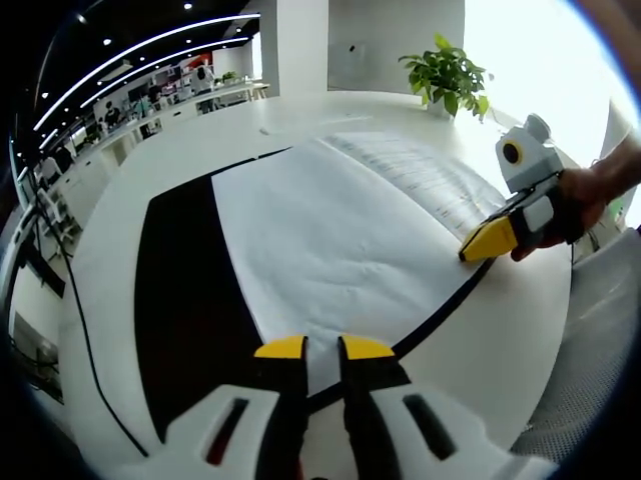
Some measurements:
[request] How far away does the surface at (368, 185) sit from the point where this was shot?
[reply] around 23.0 centimetres
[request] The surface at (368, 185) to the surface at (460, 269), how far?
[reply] around 13.5 centimetres
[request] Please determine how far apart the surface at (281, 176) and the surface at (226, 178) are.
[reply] around 8.2 centimetres
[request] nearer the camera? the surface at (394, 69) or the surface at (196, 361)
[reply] the surface at (196, 361)
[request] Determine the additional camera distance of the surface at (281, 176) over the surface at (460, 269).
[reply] around 10.3 centimetres
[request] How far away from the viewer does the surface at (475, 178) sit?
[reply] around 25.3 centimetres
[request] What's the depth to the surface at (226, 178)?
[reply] around 26.2 centimetres
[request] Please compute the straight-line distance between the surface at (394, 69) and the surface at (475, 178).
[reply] around 279.9 centimetres
